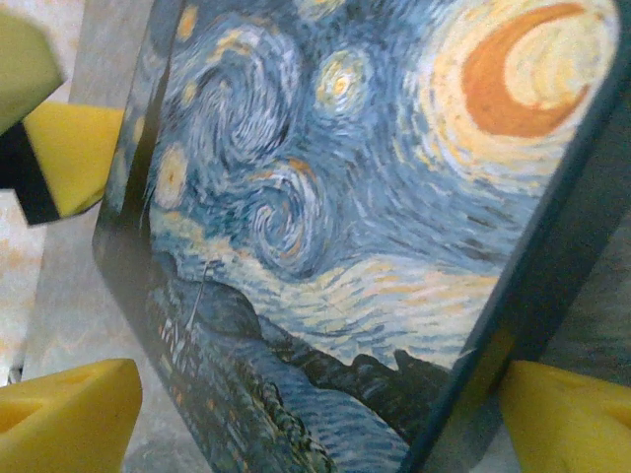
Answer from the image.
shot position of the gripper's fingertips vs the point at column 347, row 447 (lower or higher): higher
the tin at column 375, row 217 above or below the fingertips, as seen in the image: above
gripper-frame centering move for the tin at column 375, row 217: 1.2 cm to the right and 3.9 cm up
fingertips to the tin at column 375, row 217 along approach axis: 0.7 cm
